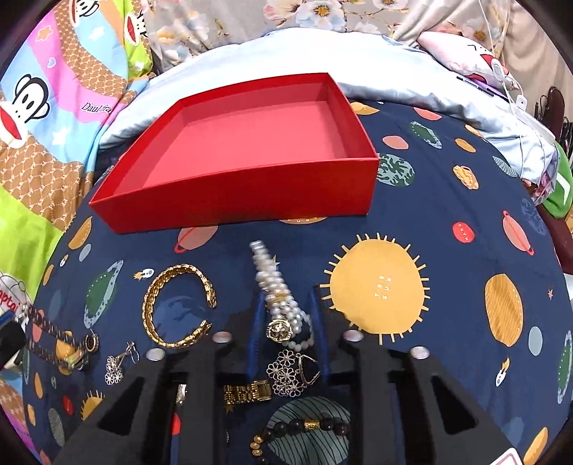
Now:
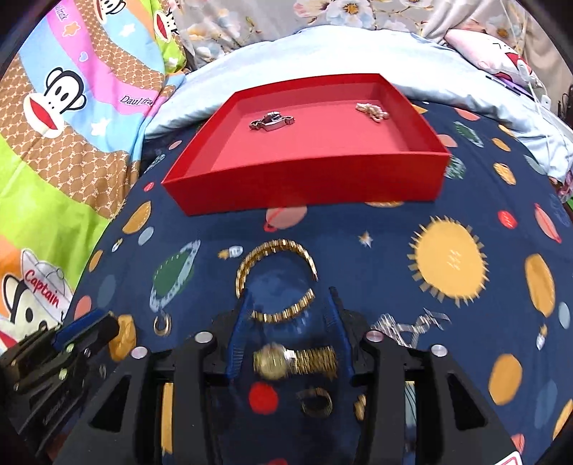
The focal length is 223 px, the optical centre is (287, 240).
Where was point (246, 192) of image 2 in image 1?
[157, 212]
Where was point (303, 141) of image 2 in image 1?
[233, 151]
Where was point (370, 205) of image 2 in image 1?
[285, 222]
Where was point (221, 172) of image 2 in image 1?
[131, 194]
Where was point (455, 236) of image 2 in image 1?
[388, 258]
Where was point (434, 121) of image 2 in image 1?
[385, 122]
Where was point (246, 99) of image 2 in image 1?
[191, 106]
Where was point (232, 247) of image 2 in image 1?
[145, 269]
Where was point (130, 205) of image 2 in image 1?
[77, 219]
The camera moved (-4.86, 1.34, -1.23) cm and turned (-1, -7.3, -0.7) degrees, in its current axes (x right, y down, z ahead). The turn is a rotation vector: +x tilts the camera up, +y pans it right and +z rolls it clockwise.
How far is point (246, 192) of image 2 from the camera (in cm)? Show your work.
In image 1: (157, 212)
Lens distortion: too large to triangulate
Depth ~ 17.7 cm
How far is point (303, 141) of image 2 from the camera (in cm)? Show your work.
In image 1: (233, 151)
Lens distortion: too large to triangulate
Depth ~ 24.5 cm
